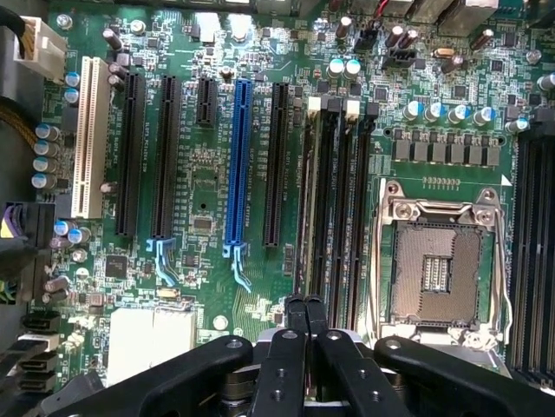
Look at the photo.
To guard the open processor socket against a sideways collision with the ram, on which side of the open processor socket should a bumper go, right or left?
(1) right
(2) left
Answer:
(2)
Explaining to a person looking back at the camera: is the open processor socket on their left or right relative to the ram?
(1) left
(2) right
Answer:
(1)
